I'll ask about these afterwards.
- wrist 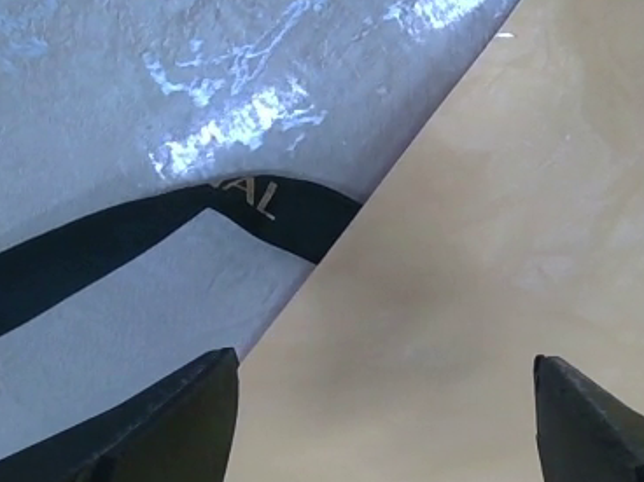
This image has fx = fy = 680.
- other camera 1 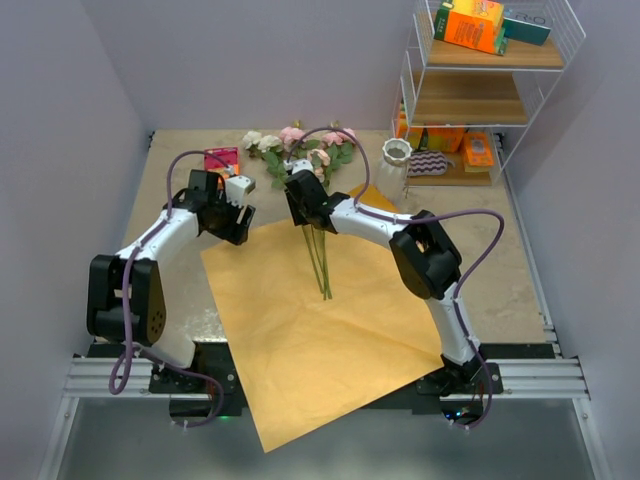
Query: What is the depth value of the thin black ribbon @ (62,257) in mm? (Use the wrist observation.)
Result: 215
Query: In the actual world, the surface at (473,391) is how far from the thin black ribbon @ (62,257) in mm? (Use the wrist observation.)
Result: 131
